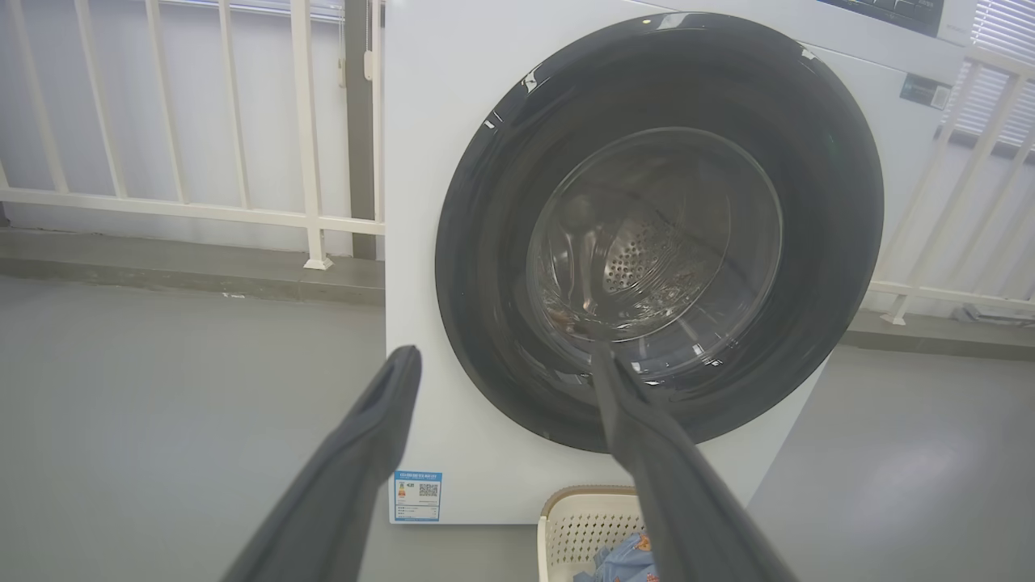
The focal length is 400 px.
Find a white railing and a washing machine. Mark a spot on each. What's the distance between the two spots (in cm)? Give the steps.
White railing: at (314, 221), depth ≈ 130.9 cm
Washing machine: at (656, 156), depth ≈ 42.2 cm
Gap across the image ≈ 82.8 cm
Depth gap = 130.9 − 42.2 = 88.7 cm
Straight-line distance = √(gap across the image² + depth gap²) = √(82.8² + 88.7²) = 121.3 cm
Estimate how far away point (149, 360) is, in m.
0.932
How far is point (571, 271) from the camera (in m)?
0.492
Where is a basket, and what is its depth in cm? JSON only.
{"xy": [591, 516], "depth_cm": 58.7}
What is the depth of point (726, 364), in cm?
51.3
